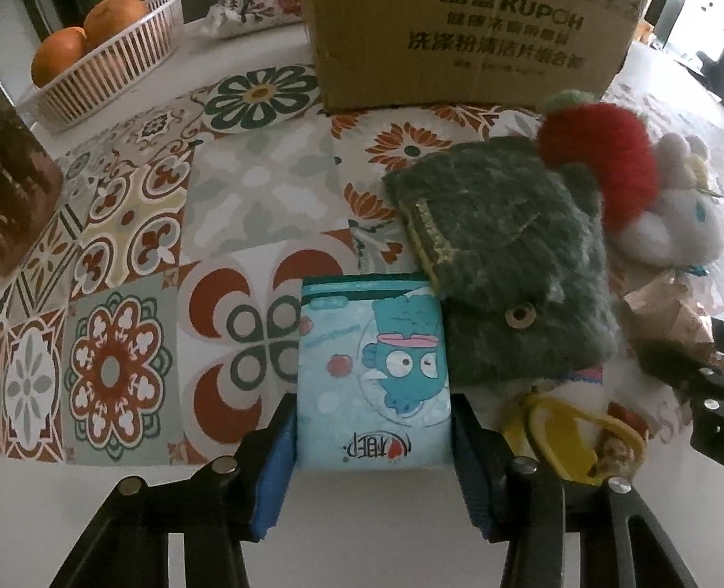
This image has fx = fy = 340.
Q: What distance separates the counter seen at (x=378, y=547) from the camera?
A: About 107 millimetres.
Q: Estimate how far from the lens the tile-patterned cloth seen at (x=120, y=251) is.
A: About 166 millimetres.
Q: Is the gap between the camera and the blue cartoon pouch seen at (x=375, y=372) smaller than 140 millimetres?
A: Yes.
Q: Which is farther out, the spot at (x=263, y=460) or the spot at (x=241, y=147)?
A: The spot at (x=241, y=147).
Q: Say which is more distant from the camera: the spot at (x=339, y=558) or the spot at (x=163, y=358).
A: The spot at (x=163, y=358).
Q: Identify the one closer to the camera: the spot at (x=277, y=427) or the spot at (x=584, y=107).
A: The spot at (x=277, y=427).
Q: How far off is the spot at (x=296, y=261) from whoever took this picture?
A: About 159 millimetres.
Q: How much distance lies between the tile-patterned cloth seen at (x=120, y=251) and the blue cartoon pouch seen at (x=375, y=372), point to point?
A: About 172 millimetres.
